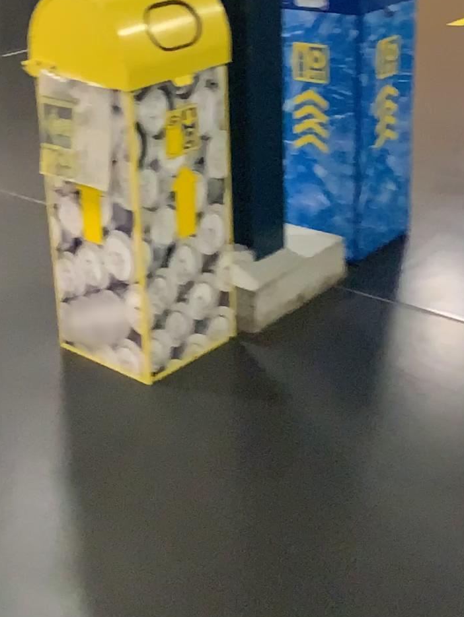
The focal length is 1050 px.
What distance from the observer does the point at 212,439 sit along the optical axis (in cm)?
264

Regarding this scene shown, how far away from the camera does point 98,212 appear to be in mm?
2789

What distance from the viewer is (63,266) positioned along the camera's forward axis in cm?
294

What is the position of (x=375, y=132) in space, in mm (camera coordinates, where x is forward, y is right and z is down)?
(3374, 464, -564)

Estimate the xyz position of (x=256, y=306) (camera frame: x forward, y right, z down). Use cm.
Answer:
(317, 7, -1)

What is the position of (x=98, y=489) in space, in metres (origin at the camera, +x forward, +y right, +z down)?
(2.47, -0.31, 0.41)

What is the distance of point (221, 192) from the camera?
297 cm

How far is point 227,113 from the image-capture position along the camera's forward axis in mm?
3101

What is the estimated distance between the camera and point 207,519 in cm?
237

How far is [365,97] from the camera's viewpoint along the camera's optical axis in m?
3.39

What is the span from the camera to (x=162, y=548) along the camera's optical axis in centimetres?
228

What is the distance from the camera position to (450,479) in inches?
97.2
